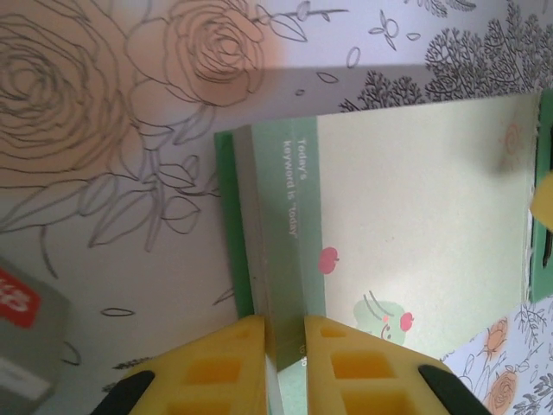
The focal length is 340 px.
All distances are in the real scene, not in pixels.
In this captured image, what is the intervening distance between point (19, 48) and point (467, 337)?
0.560 ft

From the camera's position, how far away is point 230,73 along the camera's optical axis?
0.087 m

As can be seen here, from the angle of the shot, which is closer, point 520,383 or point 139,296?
point 139,296

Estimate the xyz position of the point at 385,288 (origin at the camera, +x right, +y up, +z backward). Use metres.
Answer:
(0.034, -0.025, -0.107)

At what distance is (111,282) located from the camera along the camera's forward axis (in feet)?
0.260

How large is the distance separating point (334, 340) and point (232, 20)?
0.082 metres

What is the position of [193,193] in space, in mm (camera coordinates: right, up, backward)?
(-22, 4, -86)

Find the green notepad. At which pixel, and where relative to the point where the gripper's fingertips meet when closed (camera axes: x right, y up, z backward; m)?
(415, 225), offset (0.042, 0.029, -0.015)

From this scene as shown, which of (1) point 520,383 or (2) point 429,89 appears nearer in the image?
(2) point 429,89

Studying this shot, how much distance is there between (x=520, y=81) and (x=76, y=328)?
196mm

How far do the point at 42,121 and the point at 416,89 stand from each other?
0.115 m

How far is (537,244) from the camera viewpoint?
148 millimetres

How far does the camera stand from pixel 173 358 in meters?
0.068

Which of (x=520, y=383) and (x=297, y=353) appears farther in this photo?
(x=520, y=383)

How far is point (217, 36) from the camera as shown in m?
0.084

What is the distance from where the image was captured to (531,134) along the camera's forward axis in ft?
0.437

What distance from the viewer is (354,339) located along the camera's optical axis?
0.246 feet

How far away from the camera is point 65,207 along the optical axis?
7.3 cm
